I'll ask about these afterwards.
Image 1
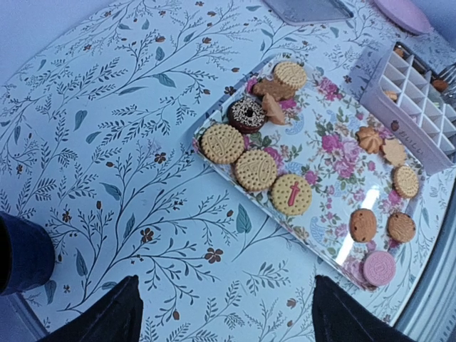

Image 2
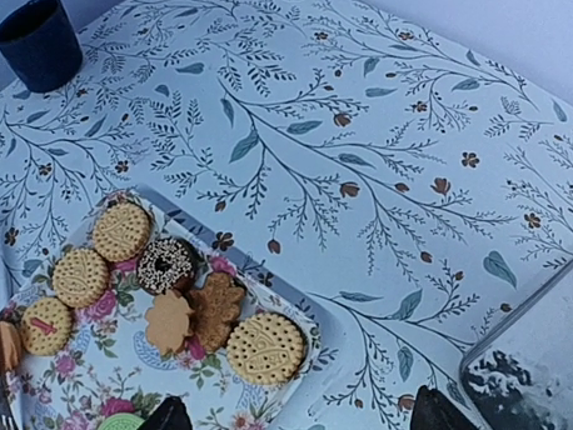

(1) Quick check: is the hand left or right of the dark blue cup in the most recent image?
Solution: Right.
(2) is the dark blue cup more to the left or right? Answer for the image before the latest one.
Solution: Left.
